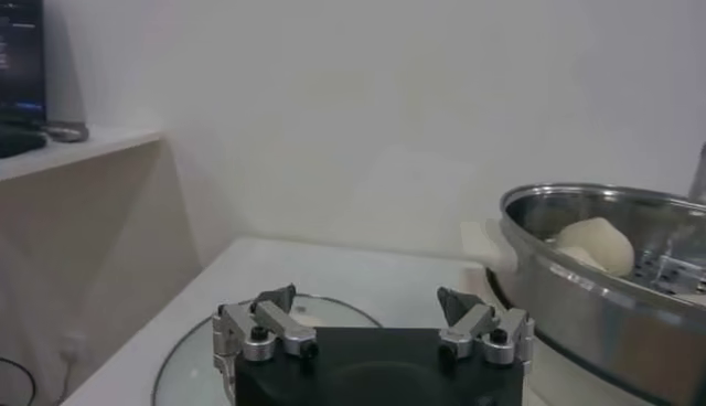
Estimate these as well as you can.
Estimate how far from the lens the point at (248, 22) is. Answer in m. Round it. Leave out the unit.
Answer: 0.64
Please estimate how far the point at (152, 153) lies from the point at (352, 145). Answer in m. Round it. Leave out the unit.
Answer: 0.42
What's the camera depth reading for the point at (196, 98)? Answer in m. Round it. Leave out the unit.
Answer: 0.70
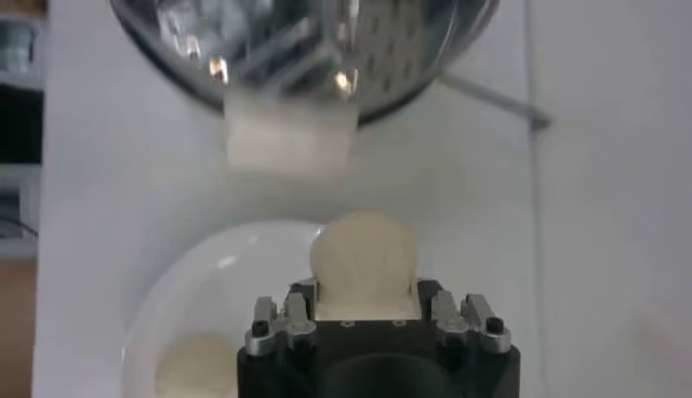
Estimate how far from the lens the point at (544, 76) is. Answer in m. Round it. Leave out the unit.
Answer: 0.47
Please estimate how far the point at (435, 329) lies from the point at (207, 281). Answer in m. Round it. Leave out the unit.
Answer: 0.30
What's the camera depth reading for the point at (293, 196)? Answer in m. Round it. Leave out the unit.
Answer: 0.42
